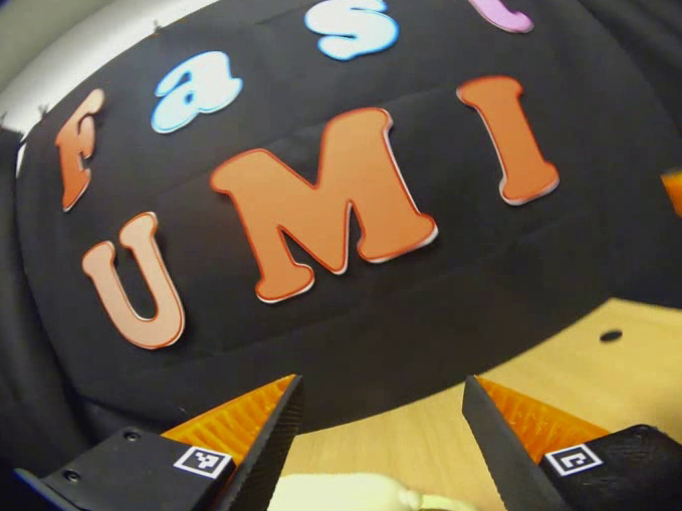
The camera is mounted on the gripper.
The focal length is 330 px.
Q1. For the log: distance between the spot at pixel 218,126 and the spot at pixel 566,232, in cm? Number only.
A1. 84.4

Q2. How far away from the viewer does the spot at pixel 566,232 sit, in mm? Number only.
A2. 619

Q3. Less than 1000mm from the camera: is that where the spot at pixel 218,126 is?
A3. yes

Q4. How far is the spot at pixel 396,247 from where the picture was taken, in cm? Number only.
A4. 64.8

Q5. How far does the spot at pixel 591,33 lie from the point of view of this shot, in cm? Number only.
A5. 47.2

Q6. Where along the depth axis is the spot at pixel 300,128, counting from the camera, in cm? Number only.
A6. 61.6

